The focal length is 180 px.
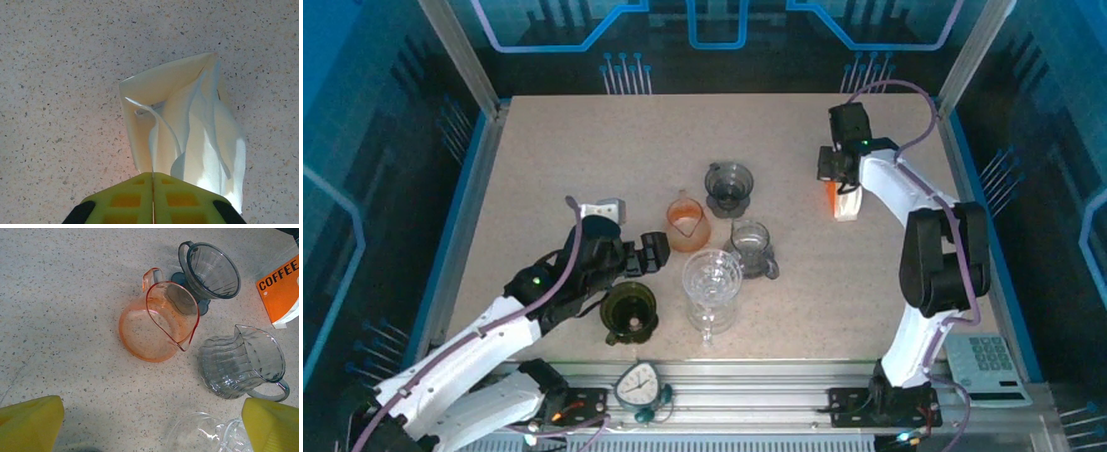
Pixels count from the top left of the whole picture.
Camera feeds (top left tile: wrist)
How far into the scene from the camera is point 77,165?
0.19 meters

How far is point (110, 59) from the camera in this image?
0.21 metres

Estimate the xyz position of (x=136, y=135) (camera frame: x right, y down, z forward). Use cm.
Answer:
(-1.4, 2.3, 19.0)

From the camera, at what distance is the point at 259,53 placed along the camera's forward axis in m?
0.21

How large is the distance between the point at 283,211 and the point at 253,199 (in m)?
0.03

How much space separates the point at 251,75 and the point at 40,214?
0.27m

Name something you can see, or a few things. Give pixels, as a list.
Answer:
- white paper coffee filter (161, 135)

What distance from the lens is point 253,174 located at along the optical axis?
189mm

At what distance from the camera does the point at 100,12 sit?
21.4 cm

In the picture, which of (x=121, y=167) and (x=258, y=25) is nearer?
(x=121, y=167)

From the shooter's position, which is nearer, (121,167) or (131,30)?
(121,167)

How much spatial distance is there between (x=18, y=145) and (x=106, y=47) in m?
0.14

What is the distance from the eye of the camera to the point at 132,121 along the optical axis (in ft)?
0.63

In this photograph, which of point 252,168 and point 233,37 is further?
point 233,37

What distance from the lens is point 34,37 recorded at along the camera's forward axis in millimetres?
209

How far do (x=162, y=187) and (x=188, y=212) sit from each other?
0.02m

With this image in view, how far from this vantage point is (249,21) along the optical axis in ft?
0.70

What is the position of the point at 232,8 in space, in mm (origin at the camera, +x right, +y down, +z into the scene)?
(99, -126, 216)
